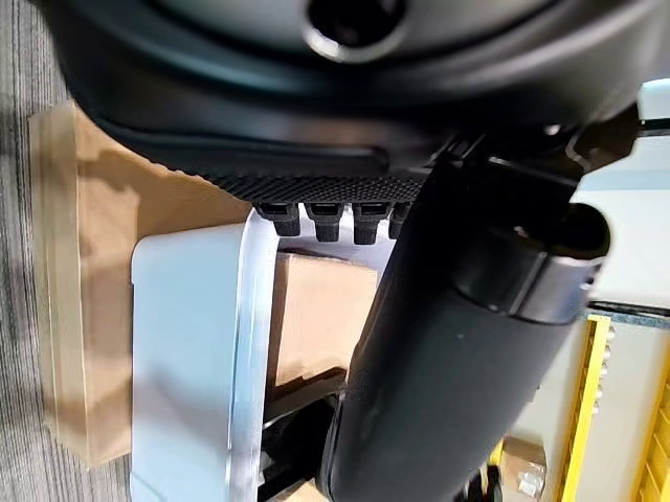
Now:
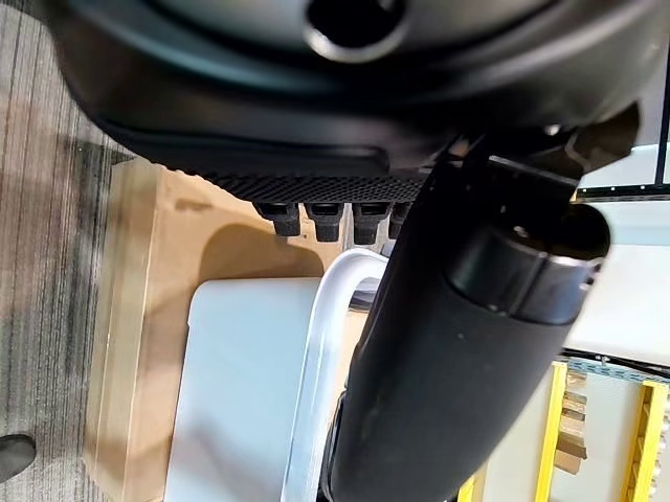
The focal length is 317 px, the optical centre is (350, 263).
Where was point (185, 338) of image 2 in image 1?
[131, 296]
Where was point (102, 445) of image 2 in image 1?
[60, 404]
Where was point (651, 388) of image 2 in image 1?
[595, 322]
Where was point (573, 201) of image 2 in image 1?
on the gripper
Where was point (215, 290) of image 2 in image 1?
[154, 246]
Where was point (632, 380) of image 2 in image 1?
[580, 316]
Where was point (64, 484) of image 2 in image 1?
[30, 448]
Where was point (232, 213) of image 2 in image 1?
hidden
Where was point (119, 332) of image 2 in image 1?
[59, 294]
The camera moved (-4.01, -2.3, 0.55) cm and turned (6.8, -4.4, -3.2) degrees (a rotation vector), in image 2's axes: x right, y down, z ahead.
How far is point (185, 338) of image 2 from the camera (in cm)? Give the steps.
In image 1: (131, 296)
Lens distortion: small
Corrected for the turn = (131, 296) rotated by (-6.8, 4.4, 3.2) degrees = (160, 321)
Shift in x = 160 - 185 = -25 px
Pixels from centre = 160 - 350 = -190 px
Depth = (focal length * move right - pixels from centre * move ahead) / shift = (317 * (-4.01) - (-190) * 0.55) / (-25) = (-1271.17 - (-104.5)) / (-25) = -1166.67 / (-25) = 46.7 cm
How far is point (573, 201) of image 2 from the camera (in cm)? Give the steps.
In image 1: it moves with the camera, so can't triangulate
Estimated depth ≈ 5.6 cm
